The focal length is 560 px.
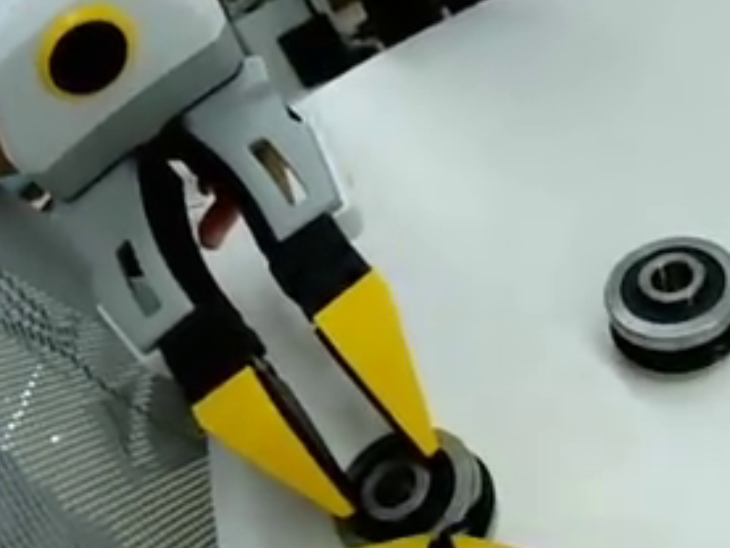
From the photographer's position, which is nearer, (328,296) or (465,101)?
(328,296)

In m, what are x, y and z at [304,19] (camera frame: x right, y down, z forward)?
(-0.425, -1.612, 3.282)

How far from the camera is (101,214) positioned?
163 mm

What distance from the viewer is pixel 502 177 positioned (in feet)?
0.862

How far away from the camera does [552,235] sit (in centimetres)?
21.3

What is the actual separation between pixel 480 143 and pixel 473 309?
131 mm

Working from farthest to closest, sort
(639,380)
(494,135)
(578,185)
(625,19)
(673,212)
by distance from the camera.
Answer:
(625,19), (494,135), (578,185), (673,212), (639,380)

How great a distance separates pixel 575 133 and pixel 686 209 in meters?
0.093

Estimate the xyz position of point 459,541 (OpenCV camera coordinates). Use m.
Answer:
(0.018, 0.055, 0.104)

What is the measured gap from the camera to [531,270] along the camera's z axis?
0.668 ft

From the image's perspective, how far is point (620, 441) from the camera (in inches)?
5.29

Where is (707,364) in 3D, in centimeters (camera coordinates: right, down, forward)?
(9.3, 2.6, 13.0)

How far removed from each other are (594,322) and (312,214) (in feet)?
0.316

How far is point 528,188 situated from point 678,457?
5.98 inches

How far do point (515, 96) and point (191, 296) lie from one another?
0.255 meters

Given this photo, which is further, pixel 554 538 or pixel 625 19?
pixel 625 19

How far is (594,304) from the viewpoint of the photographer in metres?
0.175

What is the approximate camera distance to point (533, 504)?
5.29 inches

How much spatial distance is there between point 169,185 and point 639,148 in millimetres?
200

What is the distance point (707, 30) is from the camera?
0.930 feet

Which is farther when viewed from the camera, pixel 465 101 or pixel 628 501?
pixel 465 101

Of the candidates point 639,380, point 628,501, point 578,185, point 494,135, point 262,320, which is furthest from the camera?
point 494,135

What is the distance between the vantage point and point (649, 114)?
24.3cm
